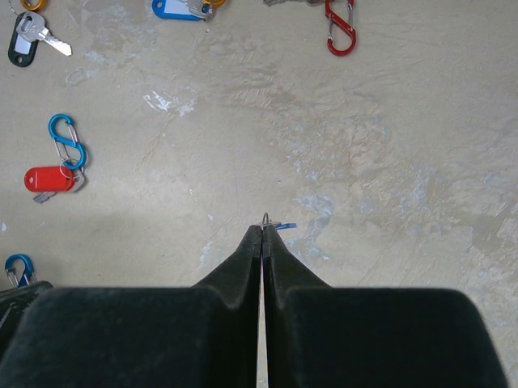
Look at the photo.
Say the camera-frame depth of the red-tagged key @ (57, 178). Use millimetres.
274 mm
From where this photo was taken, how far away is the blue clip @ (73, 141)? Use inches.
10.6 in
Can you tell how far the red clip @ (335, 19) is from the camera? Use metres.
0.248 m
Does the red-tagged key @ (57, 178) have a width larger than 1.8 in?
No
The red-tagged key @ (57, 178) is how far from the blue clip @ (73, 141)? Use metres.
0.036 m
